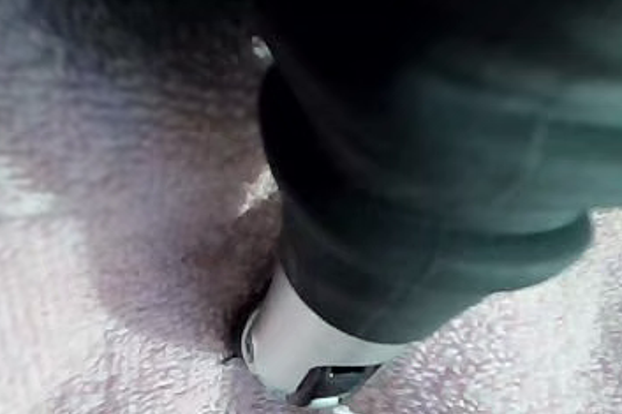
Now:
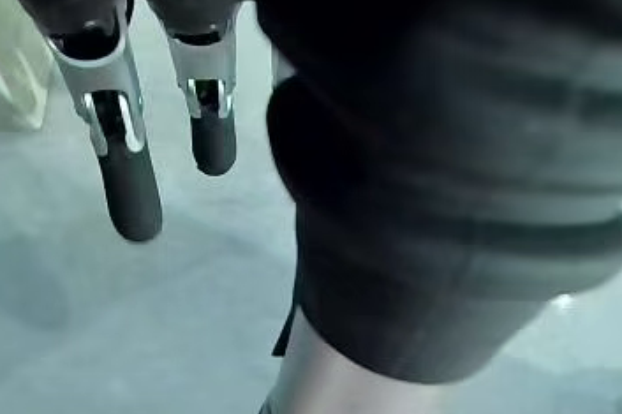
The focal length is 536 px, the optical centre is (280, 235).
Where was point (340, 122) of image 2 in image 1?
on the gripper
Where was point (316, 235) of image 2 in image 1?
on the gripper
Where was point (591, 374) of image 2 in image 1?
hidden
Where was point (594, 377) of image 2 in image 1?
hidden
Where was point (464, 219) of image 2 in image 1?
on the gripper
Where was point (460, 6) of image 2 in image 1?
on the gripper
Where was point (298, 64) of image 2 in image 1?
on the gripper
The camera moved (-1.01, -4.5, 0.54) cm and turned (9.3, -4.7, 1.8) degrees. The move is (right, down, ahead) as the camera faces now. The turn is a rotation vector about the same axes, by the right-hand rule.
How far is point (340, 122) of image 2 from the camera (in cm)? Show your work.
Same point in image 1: it moves with the camera, so can't triangulate
Depth by eye ≈ 6.2 cm
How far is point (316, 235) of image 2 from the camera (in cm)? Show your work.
Same point in image 1: it moves with the camera, so can't triangulate
Depth by eye ≈ 7.2 cm
